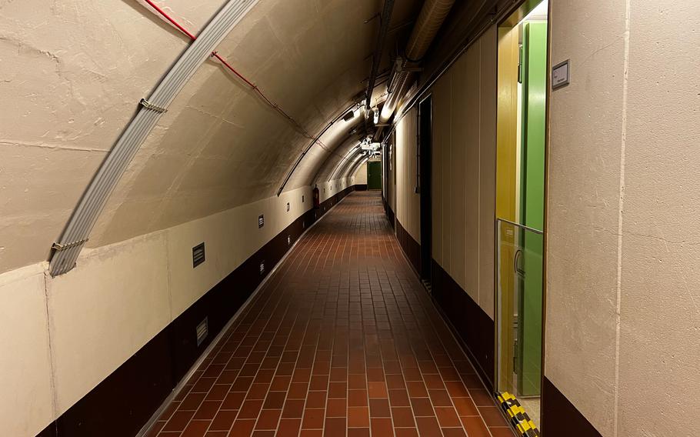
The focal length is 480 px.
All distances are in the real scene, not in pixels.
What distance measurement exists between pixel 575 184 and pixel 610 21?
678 millimetres

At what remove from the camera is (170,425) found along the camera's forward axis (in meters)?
3.17

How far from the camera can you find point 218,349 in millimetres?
4527

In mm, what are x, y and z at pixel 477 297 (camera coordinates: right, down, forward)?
(1042, 645, 3895)

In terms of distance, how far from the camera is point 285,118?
17.0 feet

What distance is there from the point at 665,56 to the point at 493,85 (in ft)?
6.24

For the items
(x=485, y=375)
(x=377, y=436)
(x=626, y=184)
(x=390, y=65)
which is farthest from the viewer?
(x=390, y=65)

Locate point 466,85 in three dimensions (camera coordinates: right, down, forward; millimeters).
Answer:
(1006, -1146, 4109)

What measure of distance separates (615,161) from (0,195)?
2216 mm

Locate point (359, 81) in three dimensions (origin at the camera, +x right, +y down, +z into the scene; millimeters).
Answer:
(143, -2038, 7066)

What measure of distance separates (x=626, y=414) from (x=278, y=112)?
3.91 metres

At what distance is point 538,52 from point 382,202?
19.8 metres

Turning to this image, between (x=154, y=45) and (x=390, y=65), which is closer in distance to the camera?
(x=154, y=45)

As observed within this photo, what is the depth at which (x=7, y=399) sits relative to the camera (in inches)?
71.4

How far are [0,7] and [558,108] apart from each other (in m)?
2.17

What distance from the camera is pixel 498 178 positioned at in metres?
3.35

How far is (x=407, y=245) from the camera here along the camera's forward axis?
8938mm

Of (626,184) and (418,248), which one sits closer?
(626,184)

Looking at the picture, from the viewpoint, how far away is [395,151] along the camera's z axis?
40.0ft

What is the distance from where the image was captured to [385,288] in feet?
22.4

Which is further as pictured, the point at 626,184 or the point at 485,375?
the point at 485,375

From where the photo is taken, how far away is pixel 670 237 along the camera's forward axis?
1489 mm

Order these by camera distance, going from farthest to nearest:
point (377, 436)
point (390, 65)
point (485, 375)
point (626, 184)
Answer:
point (390, 65), point (485, 375), point (377, 436), point (626, 184)
